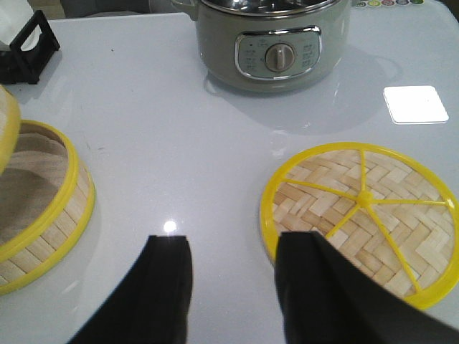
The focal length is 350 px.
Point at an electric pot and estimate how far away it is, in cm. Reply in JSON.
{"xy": [263, 46], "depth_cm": 47.9}
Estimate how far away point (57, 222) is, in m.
0.384
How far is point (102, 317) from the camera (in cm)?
7.3
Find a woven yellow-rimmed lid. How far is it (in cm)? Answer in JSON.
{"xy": [10, 114], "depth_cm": 34.3}
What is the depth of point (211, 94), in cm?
58.4
